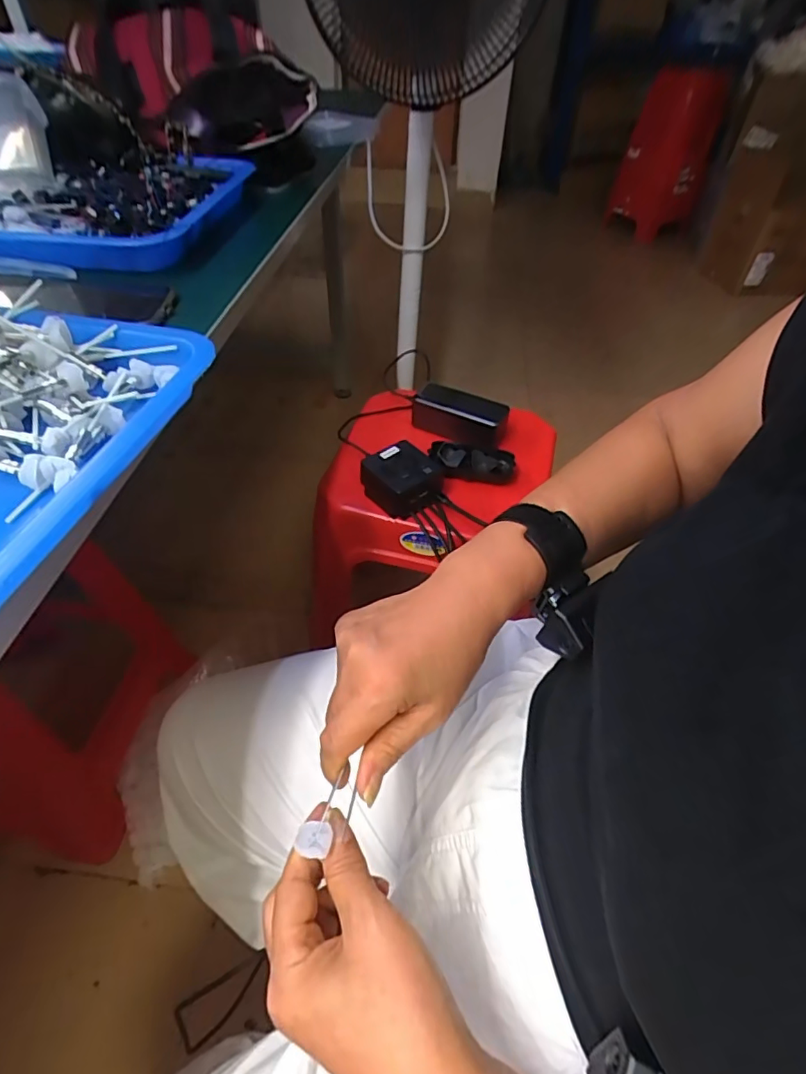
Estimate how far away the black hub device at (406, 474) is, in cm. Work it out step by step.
Opposite edges: (368, 497), (434, 460)
Real span ≈ 9.3 cm
Span in pixels = √((434 − 368)² + (497 − 460)²) = 76 px
Focal length ≈ 530 px
Depth = focal length × real span / span in pixels = 530 × 9.3 / 76 = 64.9 cm
